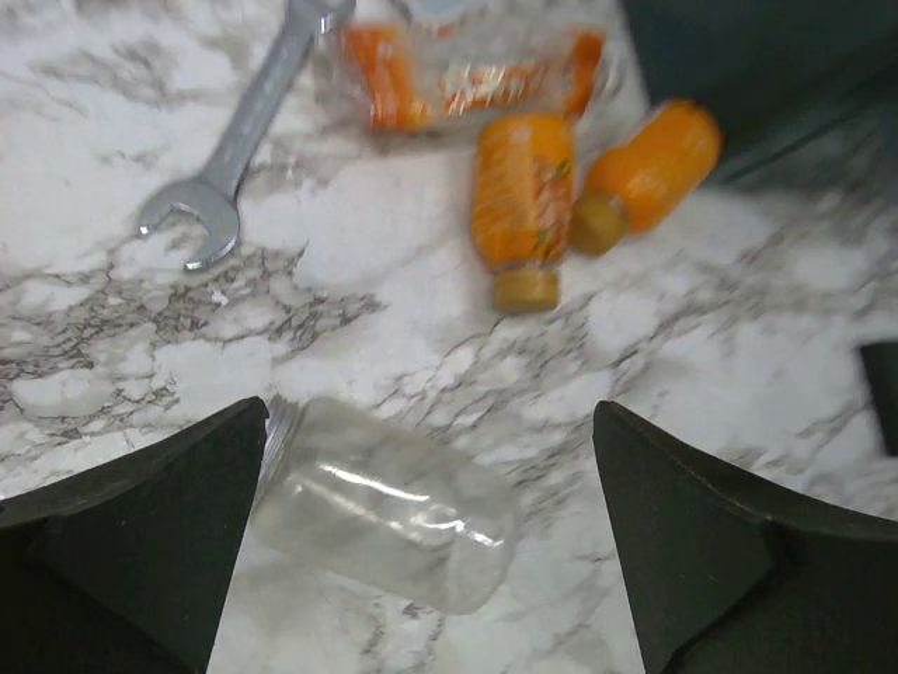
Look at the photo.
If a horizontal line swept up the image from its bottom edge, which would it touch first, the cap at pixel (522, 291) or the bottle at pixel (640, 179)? The cap
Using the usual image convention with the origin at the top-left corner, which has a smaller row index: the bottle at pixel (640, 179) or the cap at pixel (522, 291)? The bottle
